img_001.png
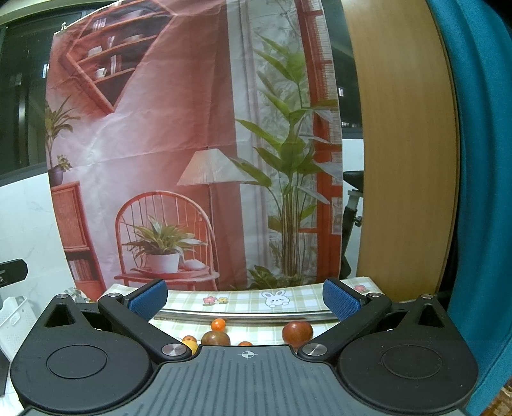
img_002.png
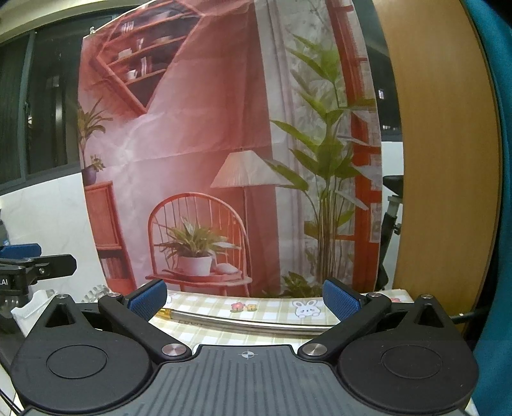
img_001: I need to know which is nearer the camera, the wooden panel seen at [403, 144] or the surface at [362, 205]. The wooden panel seen at [403, 144]
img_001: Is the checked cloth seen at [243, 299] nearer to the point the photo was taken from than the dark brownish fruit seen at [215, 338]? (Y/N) N
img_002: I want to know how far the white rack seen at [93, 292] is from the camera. Approximately 78.9 cm
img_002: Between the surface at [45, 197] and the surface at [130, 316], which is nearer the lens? The surface at [130, 316]
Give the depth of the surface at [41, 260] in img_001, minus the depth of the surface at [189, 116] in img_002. 28.5 cm
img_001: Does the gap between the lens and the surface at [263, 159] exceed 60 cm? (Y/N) Y
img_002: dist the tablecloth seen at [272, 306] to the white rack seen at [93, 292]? Approximately 69.9 cm
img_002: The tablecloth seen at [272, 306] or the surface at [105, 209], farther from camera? The surface at [105, 209]
